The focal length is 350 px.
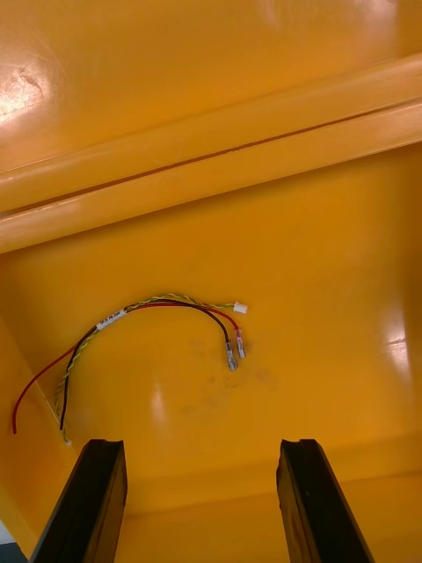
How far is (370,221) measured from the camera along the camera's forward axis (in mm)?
212

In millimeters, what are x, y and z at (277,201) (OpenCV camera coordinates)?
(45, -48, 209)

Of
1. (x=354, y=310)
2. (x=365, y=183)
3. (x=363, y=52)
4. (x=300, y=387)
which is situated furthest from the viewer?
(x=300, y=387)

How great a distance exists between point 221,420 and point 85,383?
109mm

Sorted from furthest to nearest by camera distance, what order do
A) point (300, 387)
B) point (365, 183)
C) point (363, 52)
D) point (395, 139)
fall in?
point (300, 387), point (365, 183), point (363, 52), point (395, 139)

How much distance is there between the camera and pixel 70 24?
0.177 m

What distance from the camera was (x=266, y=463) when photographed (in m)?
0.290

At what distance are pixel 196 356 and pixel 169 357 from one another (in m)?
0.020

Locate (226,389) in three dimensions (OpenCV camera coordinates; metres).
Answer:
(0.017, 0.081, 0.261)

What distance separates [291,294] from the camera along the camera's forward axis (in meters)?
0.231

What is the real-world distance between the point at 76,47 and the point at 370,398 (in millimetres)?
299

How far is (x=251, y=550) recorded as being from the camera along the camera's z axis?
27.2cm

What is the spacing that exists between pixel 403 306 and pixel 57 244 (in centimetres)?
23.3

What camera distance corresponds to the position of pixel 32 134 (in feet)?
0.648

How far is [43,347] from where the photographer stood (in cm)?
25.1

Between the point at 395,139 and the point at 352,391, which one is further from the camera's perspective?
the point at 352,391

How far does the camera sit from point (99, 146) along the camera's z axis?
0.143 metres

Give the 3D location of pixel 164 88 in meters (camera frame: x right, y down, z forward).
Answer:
(-0.021, -0.105, 0.187)

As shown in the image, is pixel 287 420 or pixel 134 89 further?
pixel 287 420

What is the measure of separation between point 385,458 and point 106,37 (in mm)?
356

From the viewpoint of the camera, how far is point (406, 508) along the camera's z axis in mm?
269

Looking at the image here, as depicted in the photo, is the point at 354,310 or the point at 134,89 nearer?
the point at 134,89

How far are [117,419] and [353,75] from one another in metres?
0.268
